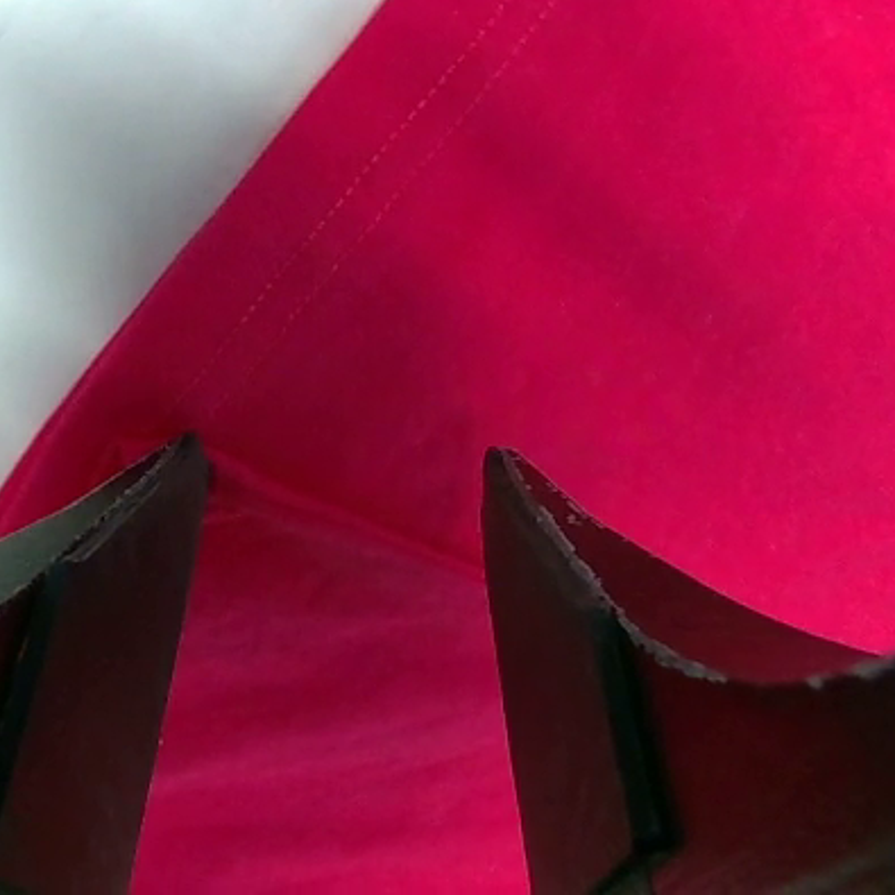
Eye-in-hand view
**Left or right: where is the red cloth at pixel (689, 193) relative to the jaws?**
right

**If the gripper moves 0.03 m in the direction it points, is it still short of the red cloth, or not?**
yes

